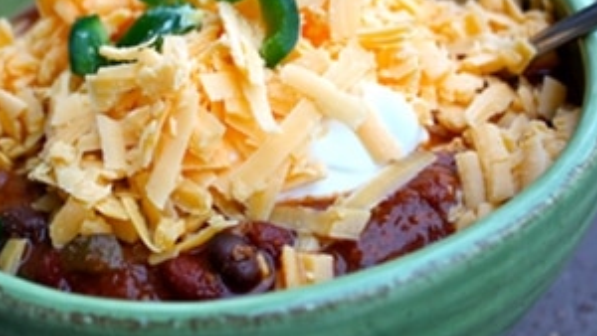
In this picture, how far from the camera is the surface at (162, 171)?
approx. 36 centimetres
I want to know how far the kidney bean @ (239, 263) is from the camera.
approx. 35 centimetres
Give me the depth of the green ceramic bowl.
approx. 32 centimetres
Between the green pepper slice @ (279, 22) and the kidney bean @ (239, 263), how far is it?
approx. 6 centimetres
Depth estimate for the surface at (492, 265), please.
approx. 33 centimetres
